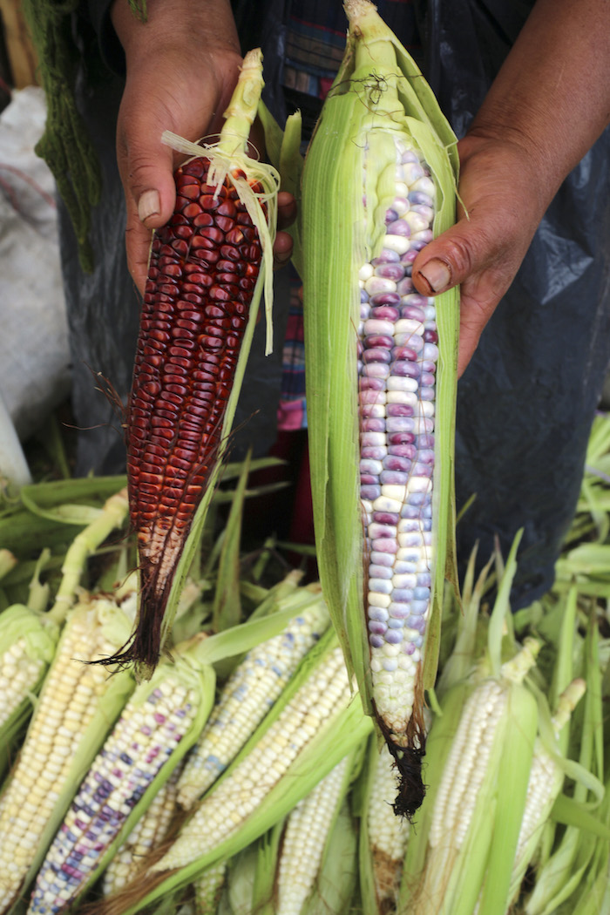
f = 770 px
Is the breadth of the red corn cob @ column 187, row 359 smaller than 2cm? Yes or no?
No

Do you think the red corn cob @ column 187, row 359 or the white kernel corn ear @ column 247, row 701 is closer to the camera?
The red corn cob

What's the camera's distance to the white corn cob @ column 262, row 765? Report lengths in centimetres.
46.0cm

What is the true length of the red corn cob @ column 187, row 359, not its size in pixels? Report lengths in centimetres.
28.9cm

